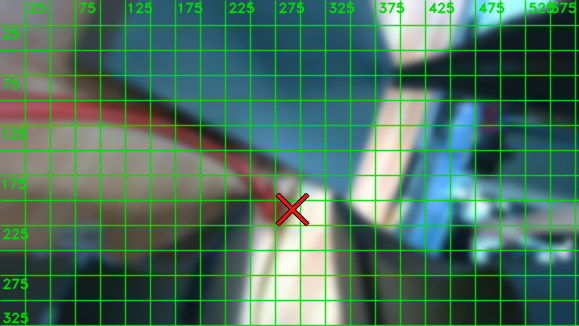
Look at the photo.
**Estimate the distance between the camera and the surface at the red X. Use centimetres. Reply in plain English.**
The z-distance from the camera to the surface at the red X is 16.5 cm.

